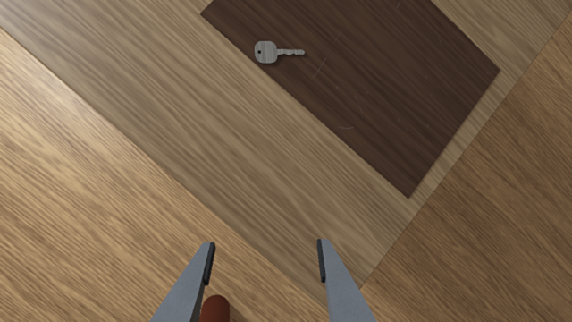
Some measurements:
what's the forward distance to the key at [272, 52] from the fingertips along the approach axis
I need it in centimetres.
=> 25.9 cm
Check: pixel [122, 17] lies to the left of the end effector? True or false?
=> True
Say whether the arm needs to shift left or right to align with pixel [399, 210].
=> Right
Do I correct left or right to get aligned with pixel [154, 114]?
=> Left
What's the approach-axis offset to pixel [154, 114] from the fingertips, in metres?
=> 0.199 m
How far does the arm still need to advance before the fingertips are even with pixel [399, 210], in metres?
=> 0.163 m
